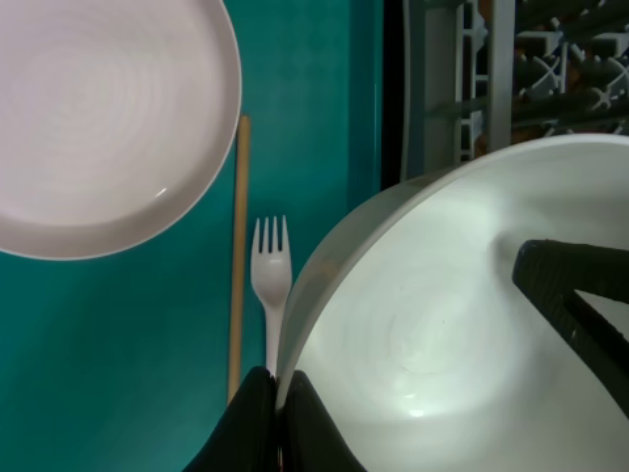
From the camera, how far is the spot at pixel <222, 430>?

6.4cm

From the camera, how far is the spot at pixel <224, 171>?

24.8cm

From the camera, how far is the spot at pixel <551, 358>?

14.1cm

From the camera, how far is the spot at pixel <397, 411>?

13.7cm

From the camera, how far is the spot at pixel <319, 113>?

26.0cm

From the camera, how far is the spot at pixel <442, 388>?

14.0cm

